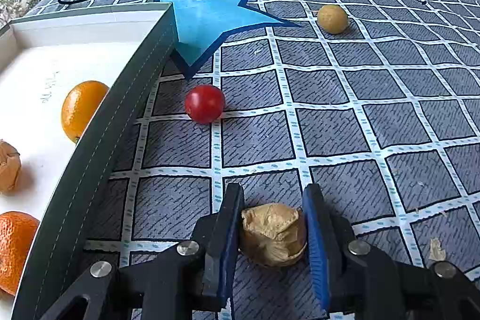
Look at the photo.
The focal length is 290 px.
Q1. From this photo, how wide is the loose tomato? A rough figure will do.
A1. Roughly 2 cm

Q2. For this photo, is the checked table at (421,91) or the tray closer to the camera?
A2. The tray

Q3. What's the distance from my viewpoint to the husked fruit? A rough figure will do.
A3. Roughly 10 cm

